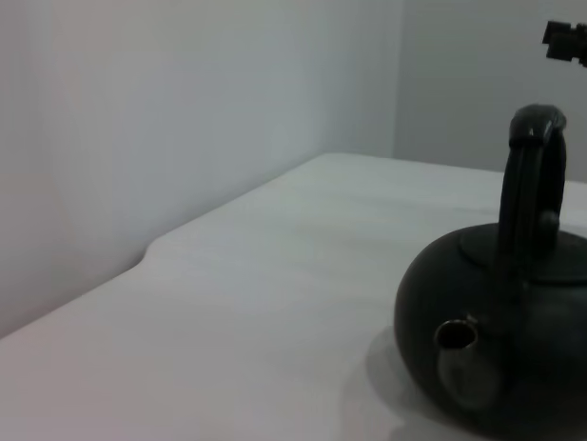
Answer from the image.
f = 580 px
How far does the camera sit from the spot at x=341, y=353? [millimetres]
357
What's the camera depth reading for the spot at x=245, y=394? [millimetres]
323
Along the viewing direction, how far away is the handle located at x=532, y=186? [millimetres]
256
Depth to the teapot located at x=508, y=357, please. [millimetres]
250
